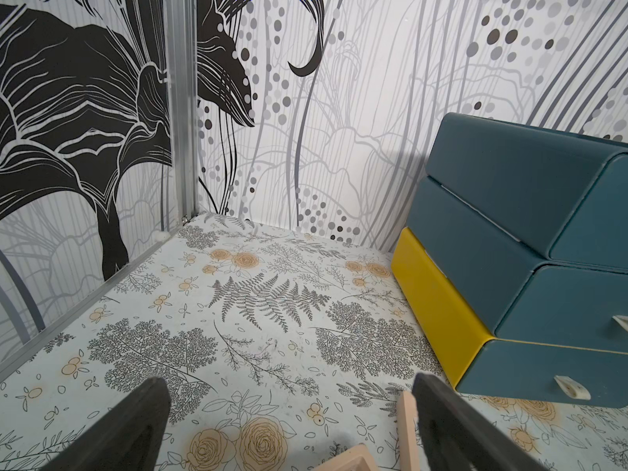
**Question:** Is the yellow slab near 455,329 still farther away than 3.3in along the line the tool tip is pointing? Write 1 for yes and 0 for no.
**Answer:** 1

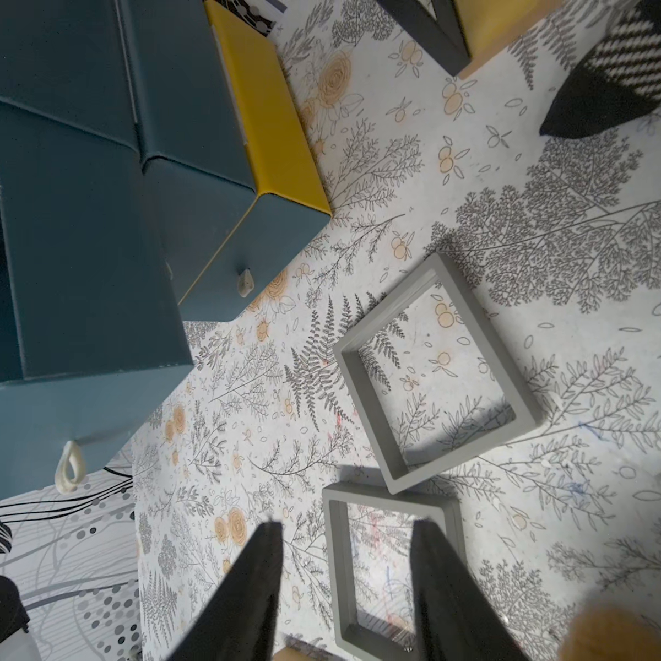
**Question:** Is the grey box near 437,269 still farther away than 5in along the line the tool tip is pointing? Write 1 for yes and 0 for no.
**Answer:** 1

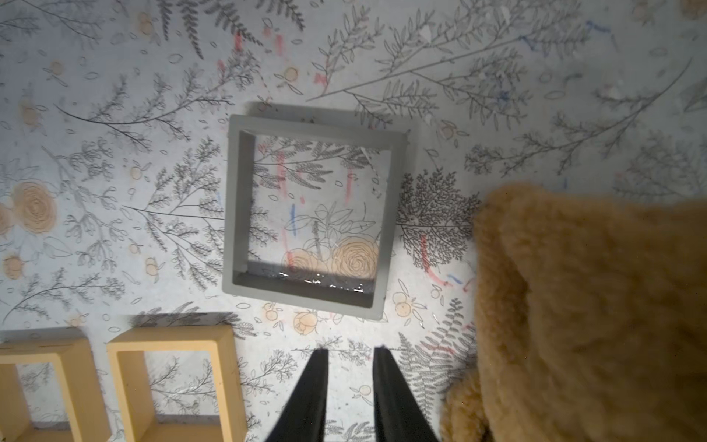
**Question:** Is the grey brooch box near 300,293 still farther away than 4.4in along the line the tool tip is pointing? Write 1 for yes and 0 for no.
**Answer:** 0

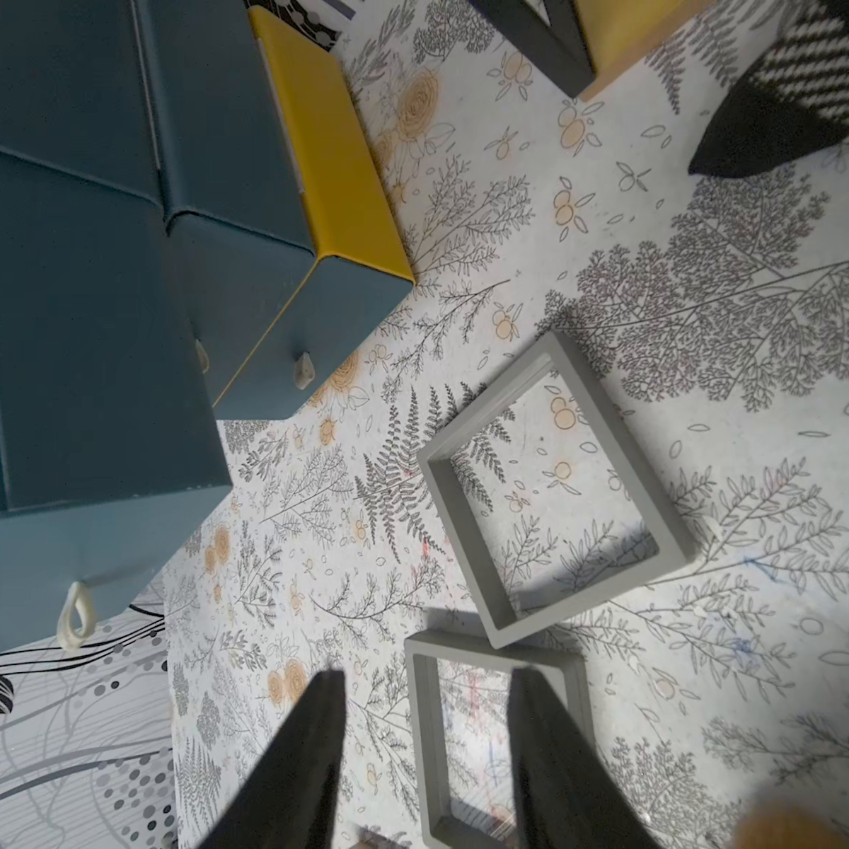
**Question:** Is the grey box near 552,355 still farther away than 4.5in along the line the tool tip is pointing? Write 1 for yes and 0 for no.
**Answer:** 1

